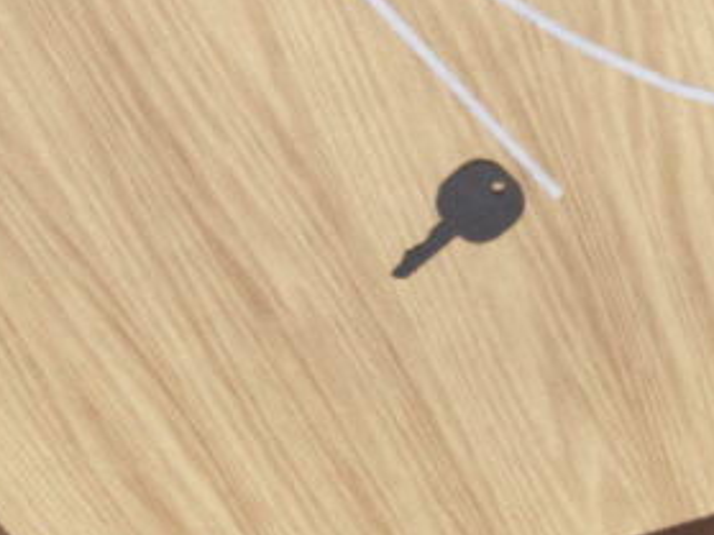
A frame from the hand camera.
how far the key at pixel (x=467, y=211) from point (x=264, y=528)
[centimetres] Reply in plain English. Looks like 14.3 centimeters.
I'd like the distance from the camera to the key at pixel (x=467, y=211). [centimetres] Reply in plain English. 35.0 centimeters, roughly.
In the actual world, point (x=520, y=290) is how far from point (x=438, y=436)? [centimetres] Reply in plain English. They're about 6.1 centimeters apart.
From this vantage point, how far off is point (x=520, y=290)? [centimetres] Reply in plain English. Estimated at 36.6 centimeters.
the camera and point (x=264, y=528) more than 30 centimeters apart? yes
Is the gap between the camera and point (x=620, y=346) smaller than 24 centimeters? no
